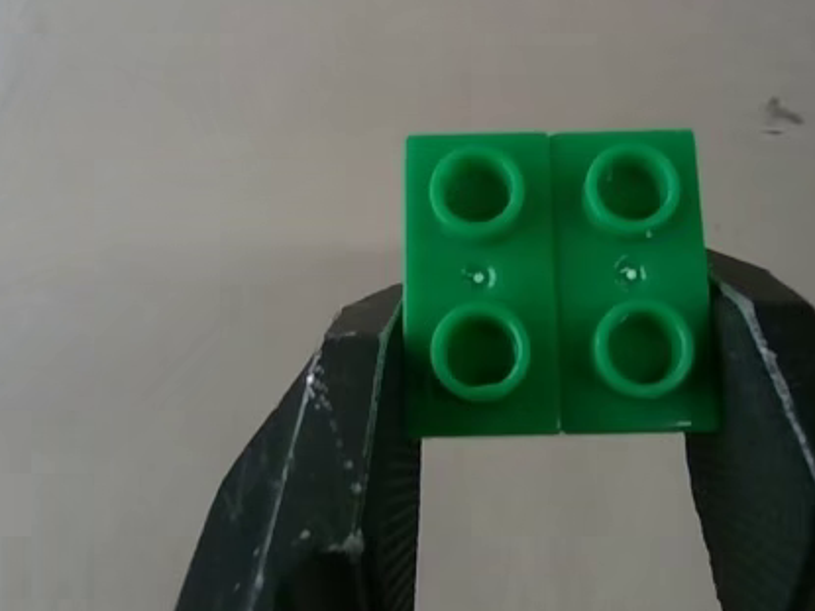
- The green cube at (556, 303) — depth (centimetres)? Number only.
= 8.2
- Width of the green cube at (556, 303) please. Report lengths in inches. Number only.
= 1.3
